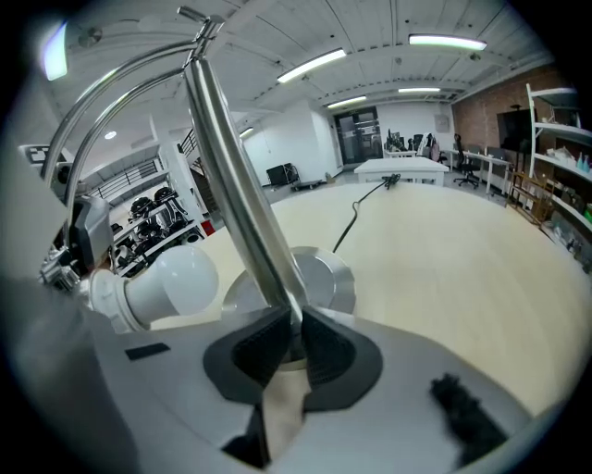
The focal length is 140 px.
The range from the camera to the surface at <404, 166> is 28.3in.
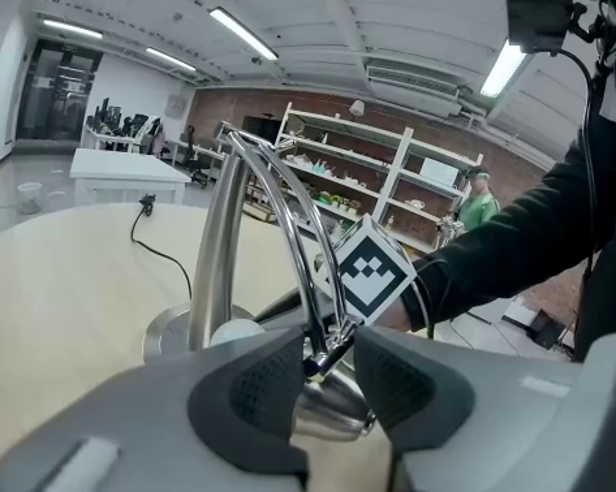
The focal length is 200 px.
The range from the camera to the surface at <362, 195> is 121.5in.
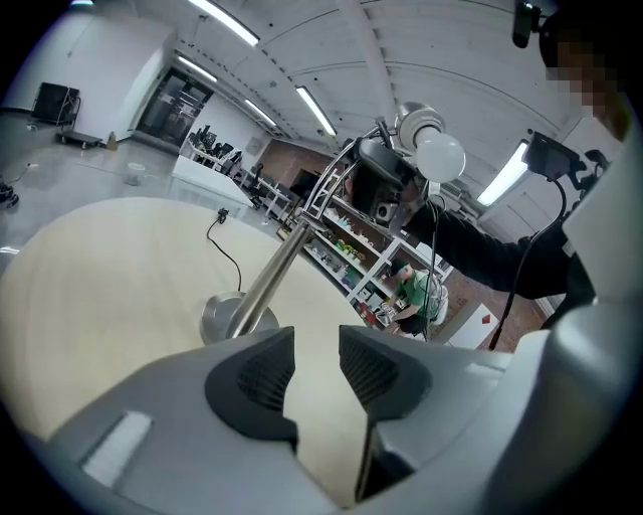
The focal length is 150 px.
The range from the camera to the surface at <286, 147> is 191.5in.
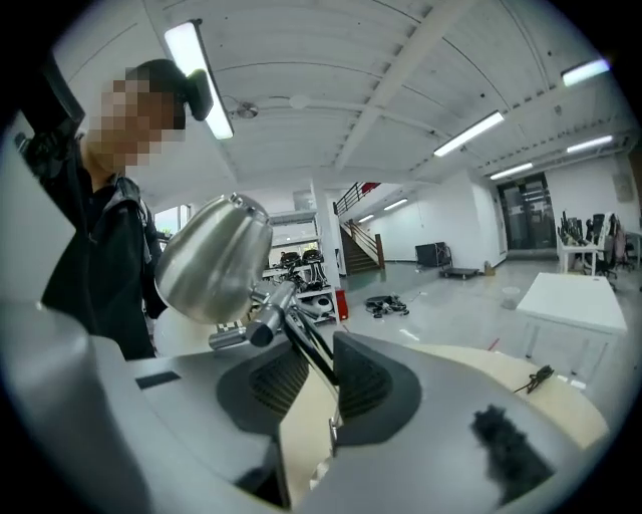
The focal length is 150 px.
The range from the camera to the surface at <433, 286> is 121.1in.
